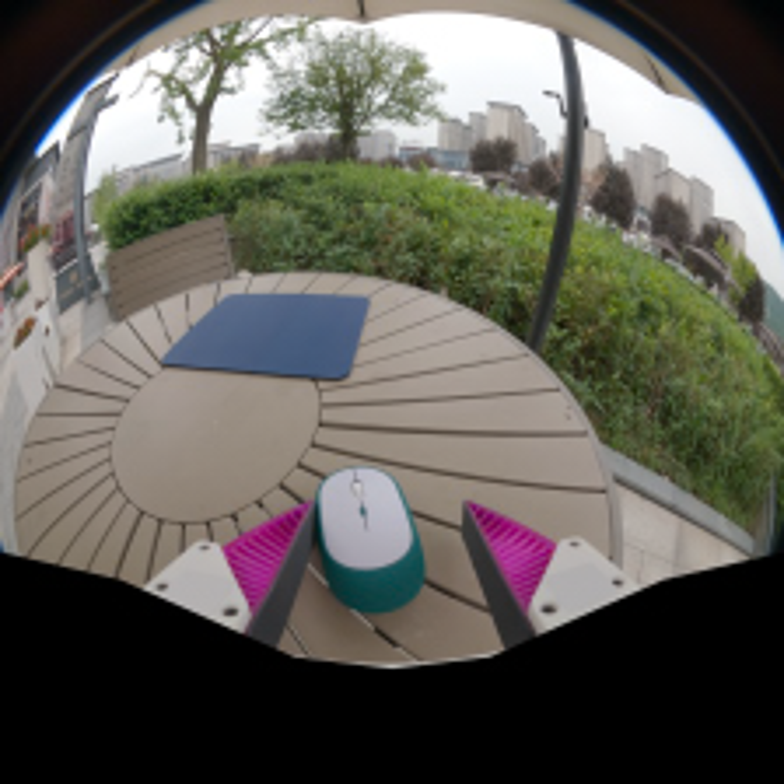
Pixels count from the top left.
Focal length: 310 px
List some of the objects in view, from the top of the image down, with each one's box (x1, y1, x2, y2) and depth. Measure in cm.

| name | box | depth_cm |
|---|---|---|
| brown slatted chair | [108, 217, 234, 322] | 77.5 |
| dark blue mouse pad | [161, 294, 368, 382] | 36.9 |

